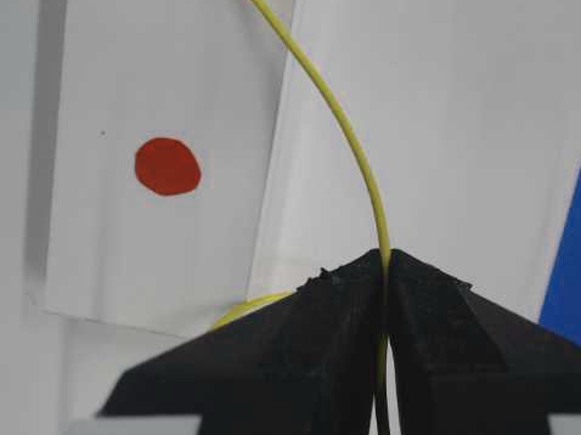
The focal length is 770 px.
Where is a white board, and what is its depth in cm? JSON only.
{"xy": [171, 55], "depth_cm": 18.9}
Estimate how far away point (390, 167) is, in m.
0.223
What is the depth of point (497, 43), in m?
0.212
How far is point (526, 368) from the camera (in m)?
0.081
